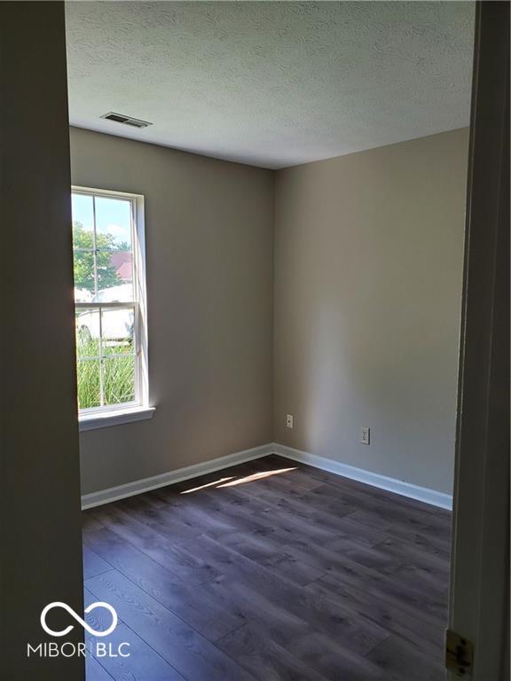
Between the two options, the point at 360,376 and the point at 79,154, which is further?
the point at 360,376

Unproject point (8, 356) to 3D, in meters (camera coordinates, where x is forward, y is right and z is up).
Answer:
(1.05, -0.52, -0.03)

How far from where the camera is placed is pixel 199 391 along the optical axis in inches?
162

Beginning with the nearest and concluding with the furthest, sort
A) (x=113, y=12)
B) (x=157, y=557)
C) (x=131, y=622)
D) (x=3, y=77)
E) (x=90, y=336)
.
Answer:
1. (x=3, y=77)
2. (x=113, y=12)
3. (x=131, y=622)
4. (x=157, y=557)
5. (x=90, y=336)

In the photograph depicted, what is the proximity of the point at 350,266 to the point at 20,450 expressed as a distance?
3.28 meters

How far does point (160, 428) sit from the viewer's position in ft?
12.7

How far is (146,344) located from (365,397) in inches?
69.0

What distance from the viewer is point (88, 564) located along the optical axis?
2.77 m

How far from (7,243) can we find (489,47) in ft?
3.01

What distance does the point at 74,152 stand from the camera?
329cm

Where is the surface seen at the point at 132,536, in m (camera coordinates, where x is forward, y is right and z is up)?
(3.08, -0.76, -1.21)

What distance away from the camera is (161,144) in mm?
3656

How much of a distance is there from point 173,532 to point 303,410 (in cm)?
173

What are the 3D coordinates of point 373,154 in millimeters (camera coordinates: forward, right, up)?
(3760, 889, 1395)

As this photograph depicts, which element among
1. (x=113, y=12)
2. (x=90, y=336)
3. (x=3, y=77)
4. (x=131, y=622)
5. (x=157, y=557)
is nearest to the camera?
(x=3, y=77)

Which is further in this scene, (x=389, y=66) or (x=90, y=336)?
(x=90, y=336)

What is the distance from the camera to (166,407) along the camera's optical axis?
390 centimetres

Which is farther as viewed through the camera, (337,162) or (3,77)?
(337,162)

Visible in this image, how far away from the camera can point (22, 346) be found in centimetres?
107

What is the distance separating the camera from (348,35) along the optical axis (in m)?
2.02

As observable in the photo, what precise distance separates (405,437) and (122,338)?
2230 mm

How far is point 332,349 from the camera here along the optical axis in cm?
418

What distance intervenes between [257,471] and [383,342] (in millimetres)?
1517
